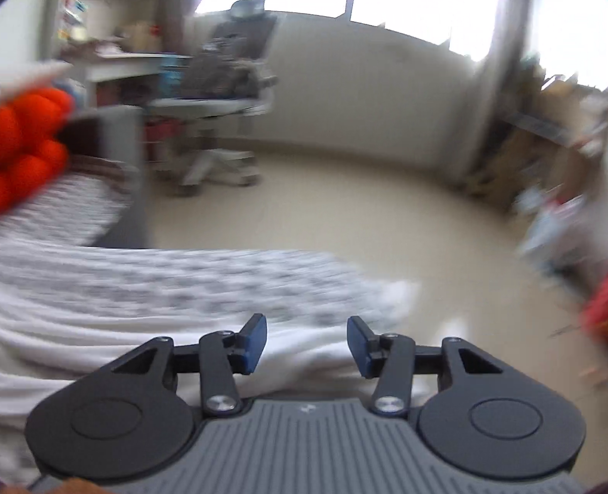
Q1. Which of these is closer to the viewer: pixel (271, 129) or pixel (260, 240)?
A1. In the comparison between pixel (271, 129) and pixel (260, 240), the closer to the camera is pixel (260, 240).

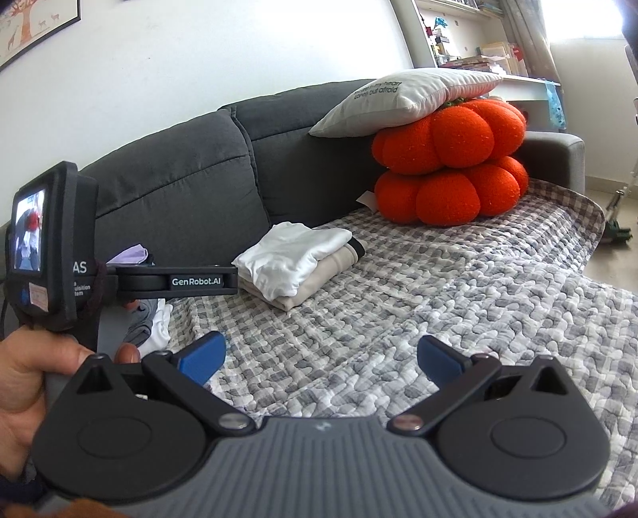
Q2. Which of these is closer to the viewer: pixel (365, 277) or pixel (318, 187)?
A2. In the comparison between pixel (365, 277) and pixel (318, 187), the closer to the camera is pixel (365, 277).

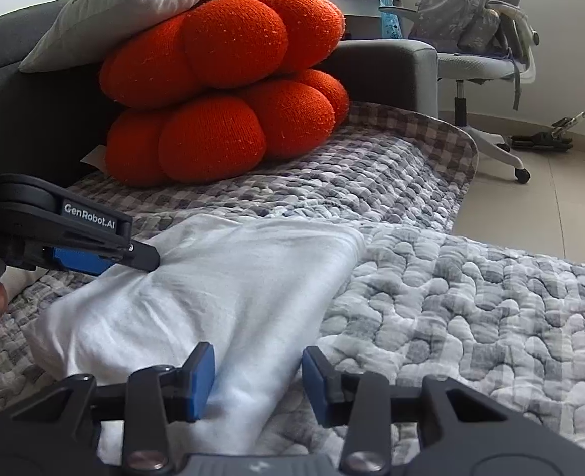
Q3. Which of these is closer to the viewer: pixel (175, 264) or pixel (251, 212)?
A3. In the comparison between pixel (175, 264) and pixel (251, 212), the closer to the camera is pixel (175, 264).

